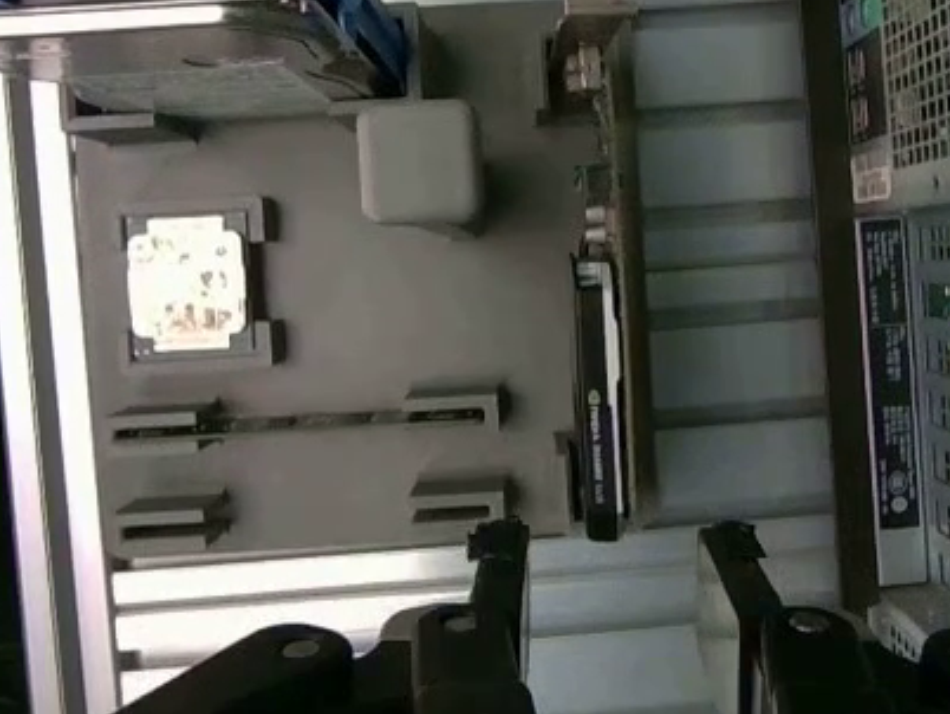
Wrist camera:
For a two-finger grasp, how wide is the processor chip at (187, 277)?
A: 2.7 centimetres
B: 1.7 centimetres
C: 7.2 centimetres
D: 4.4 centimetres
D: 4.4 centimetres
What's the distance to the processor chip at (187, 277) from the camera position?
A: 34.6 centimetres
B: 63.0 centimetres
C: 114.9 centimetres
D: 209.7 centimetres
A: 34.6 centimetres
